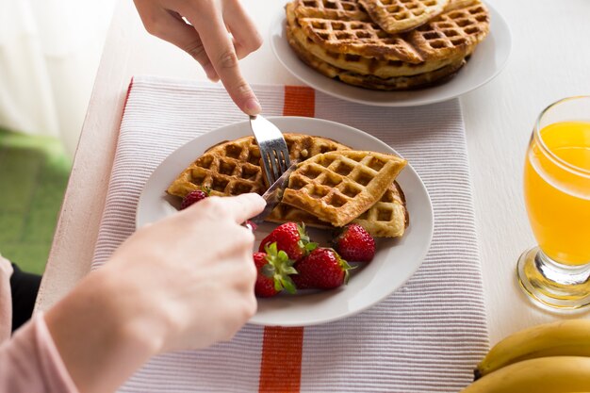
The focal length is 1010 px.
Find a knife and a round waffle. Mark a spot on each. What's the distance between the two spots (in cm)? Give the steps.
Knife: pixel (274, 194), depth ≈ 87.8 cm
Round waffle: pixel (241, 165), depth ≈ 92.1 cm
Gap in the image plane ≈ 4.1 cm
Depth gap = 92.1 - 87.8 = 4.3 cm
Total distance = √(gap in the image plane² + depth gap²) = √(4.1² + 4.3²) = 5.9 cm
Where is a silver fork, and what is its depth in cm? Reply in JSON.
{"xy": [270, 147], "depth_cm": 91.5}
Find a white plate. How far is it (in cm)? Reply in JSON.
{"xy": [365, 278], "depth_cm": 81.6}
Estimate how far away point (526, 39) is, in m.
1.119
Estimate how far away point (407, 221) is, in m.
0.860
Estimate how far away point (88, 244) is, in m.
0.878
